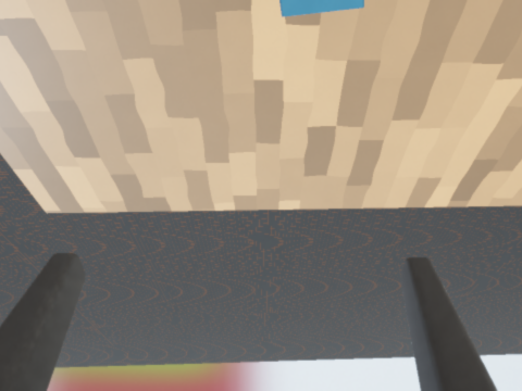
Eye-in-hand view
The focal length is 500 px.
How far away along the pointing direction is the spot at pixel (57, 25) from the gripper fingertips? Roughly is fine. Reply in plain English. Looks like 21 cm.
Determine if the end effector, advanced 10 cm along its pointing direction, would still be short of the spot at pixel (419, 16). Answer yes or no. yes
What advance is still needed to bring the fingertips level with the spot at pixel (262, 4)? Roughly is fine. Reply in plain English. 22 cm or so.
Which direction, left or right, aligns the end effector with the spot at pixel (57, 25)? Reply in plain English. Left.
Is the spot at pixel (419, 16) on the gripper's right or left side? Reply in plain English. Pretty sure it's right.
